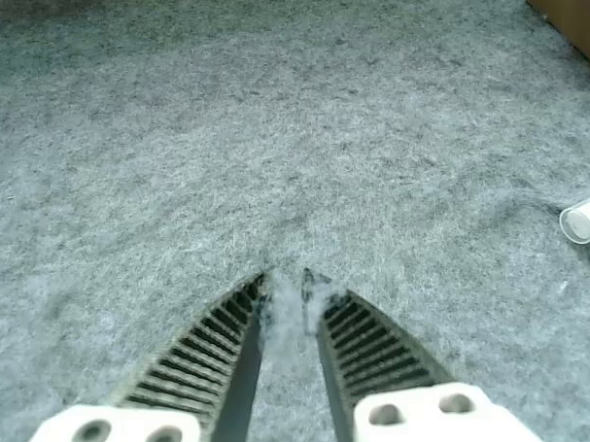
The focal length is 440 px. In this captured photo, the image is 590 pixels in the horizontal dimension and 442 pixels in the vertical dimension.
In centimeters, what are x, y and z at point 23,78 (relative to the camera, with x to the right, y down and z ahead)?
(-16.5, -8.7, 26.9)

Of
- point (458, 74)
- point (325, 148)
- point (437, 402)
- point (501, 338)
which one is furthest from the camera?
point (458, 74)

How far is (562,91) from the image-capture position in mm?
258

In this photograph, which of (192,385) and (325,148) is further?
(325,148)

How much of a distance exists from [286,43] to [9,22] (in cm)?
19.1

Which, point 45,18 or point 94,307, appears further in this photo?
point 45,18

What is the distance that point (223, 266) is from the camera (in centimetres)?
19.8

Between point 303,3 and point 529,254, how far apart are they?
0.223m

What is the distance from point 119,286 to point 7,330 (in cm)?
4.7

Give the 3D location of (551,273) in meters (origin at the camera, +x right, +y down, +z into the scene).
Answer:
(0.115, 0.023, 0.196)

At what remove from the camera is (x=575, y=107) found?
0.251 meters

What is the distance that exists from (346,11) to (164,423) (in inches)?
11.63

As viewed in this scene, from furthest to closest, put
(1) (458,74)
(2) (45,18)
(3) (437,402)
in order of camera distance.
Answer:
1. (2) (45,18)
2. (1) (458,74)
3. (3) (437,402)

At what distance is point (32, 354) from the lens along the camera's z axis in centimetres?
17.9

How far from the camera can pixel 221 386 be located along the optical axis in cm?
9.0

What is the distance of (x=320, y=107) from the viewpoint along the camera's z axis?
0.252m

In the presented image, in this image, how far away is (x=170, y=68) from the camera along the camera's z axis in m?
0.272

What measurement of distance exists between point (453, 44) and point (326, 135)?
11.7 centimetres

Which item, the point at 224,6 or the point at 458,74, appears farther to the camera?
the point at 224,6

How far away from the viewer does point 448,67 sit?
0.888 feet

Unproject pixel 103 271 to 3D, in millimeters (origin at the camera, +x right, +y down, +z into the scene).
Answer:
(-86, 23, 198)

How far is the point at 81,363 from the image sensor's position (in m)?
0.177

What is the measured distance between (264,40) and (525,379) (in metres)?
0.239
